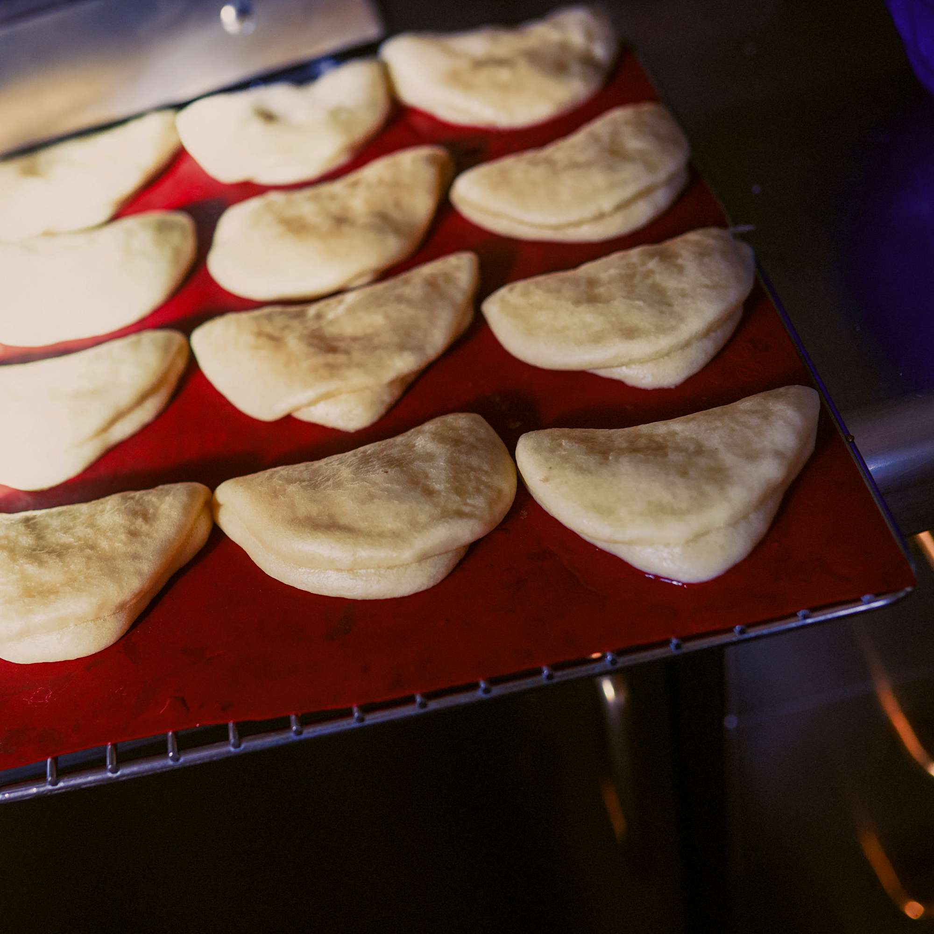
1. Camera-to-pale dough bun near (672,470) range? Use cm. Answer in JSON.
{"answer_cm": 45.4}
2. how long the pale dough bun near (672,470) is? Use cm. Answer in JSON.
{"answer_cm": 9.8}
